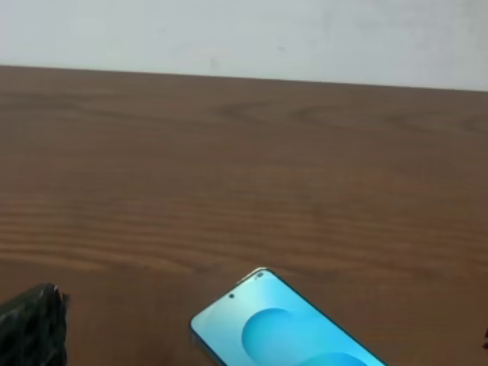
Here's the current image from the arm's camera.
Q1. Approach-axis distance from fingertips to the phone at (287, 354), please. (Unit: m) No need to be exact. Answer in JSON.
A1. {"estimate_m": 0.11}

